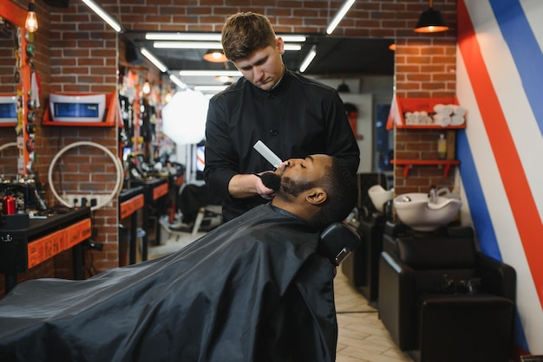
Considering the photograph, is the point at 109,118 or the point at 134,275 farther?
the point at 109,118

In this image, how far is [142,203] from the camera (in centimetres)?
539

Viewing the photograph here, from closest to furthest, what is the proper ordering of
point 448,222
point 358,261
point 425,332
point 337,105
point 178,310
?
1. point 178,310
2. point 337,105
3. point 425,332
4. point 448,222
5. point 358,261

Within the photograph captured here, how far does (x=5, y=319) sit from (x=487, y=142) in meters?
3.10

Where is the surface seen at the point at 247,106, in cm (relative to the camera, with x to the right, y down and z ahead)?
(-8, -25, 194)

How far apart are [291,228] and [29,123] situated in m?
2.80

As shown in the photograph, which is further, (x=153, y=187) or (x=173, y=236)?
(x=173, y=236)

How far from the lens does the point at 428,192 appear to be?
436 centimetres

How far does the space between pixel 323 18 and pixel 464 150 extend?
1385mm

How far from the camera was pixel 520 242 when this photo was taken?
3234 mm

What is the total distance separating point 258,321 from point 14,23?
2.92 m

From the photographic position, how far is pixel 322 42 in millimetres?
5117

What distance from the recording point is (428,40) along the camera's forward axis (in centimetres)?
432

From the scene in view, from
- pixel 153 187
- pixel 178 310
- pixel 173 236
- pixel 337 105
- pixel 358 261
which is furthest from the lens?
pixel 173 236

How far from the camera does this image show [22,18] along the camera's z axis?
362 cm

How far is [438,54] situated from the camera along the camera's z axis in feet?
14.2

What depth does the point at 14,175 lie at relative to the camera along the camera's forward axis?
3.51 meters

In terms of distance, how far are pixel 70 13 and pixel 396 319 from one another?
10.0 feet

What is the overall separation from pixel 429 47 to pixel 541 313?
211cm

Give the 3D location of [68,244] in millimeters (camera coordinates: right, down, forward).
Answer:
(-1139, 359, 3336)

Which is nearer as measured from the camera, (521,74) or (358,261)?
(521,74)

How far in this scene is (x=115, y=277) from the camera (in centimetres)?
157

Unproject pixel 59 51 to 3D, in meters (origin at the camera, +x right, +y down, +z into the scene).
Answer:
(-1.53, -0.93, 4.27)
